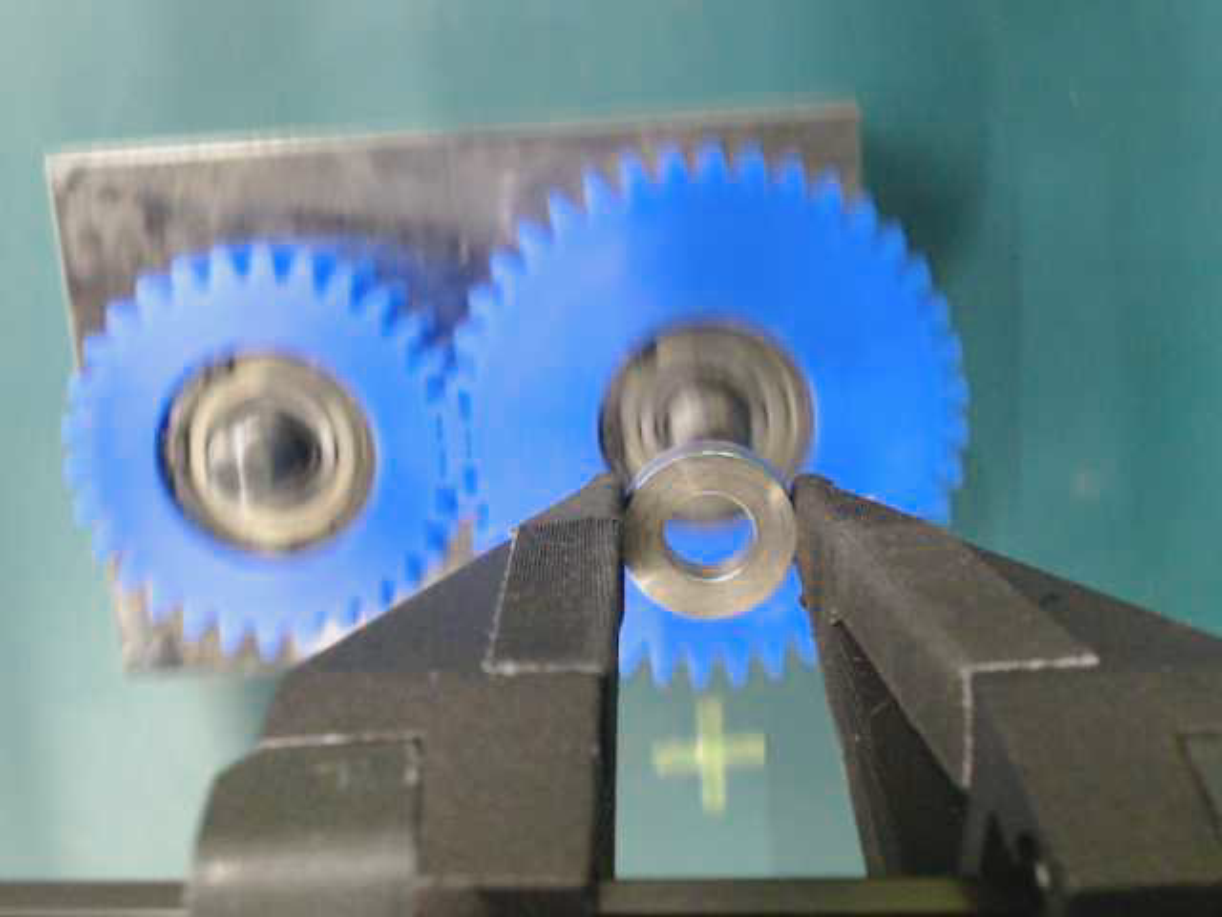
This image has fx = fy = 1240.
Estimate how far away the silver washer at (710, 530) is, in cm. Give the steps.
True size ~ 2.4 cm
Endpoints: (710, 442), (710, 618)
Apparent size = 618 - 442 = 176 px
Distance = focal length * true size / apparent size = 1240 * 2.4 / 176 = 16.9 cm
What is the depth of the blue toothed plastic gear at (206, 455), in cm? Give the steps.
True size ~ 6.2 cm
Endpoints: (65, 470), (445, 432)
Apparent size = sqrt((445 - 65)**2 + (470 - 432)**2) = 382 px
Distance = focal length * true size / apparent size = 1240 * 6.2 / 382 = 20.1 cm
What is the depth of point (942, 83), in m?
0.253
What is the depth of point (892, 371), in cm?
19.8
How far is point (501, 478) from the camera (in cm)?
20.1
